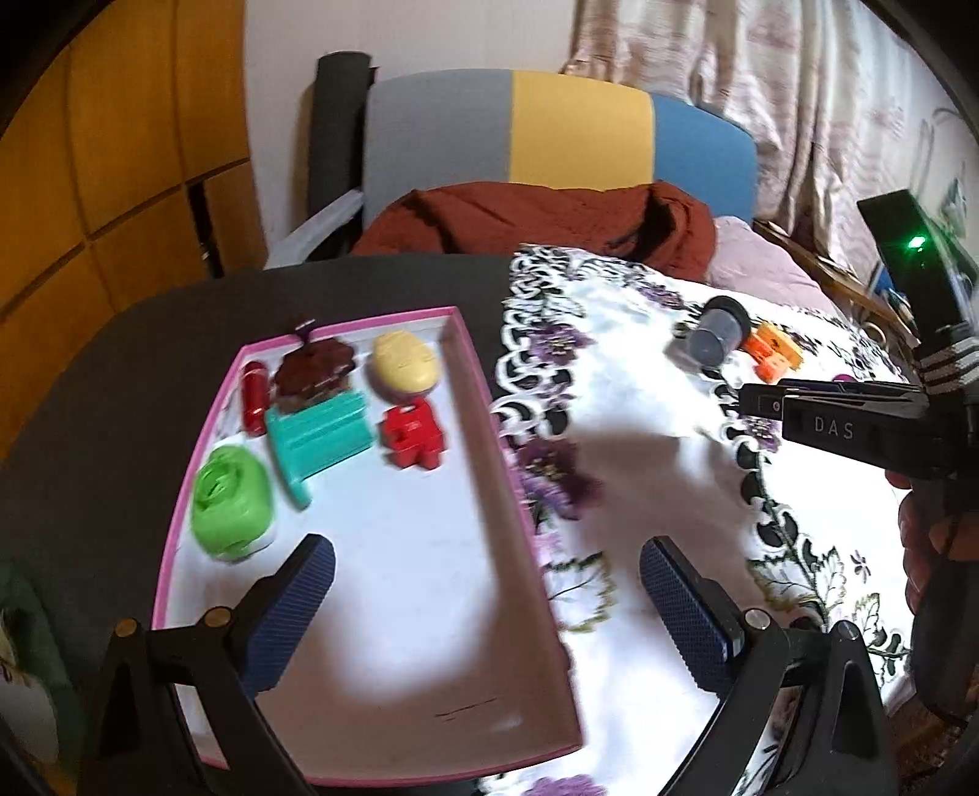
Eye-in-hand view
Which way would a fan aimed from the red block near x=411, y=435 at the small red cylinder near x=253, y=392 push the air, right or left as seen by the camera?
left
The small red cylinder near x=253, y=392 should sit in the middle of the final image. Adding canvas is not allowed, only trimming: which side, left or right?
right
